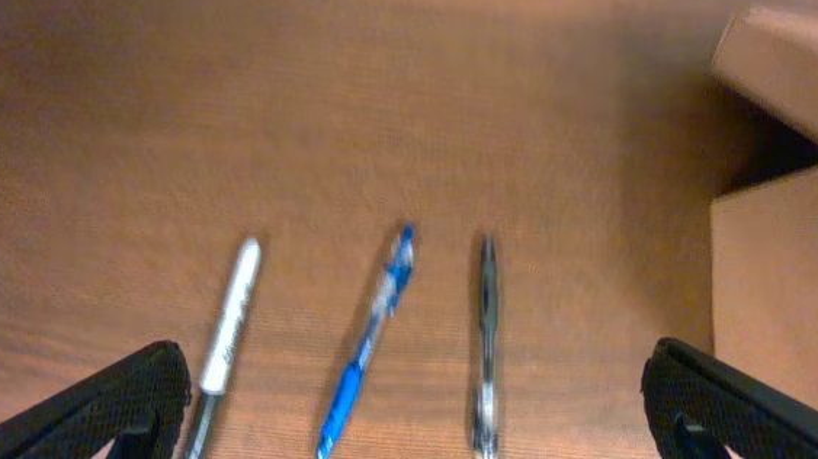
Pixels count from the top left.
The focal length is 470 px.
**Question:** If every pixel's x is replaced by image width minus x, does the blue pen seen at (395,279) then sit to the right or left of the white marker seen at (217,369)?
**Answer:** Left.

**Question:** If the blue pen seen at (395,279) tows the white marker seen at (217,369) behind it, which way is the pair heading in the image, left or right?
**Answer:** Right.

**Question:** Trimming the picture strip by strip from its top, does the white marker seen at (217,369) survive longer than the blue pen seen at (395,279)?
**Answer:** Yes.

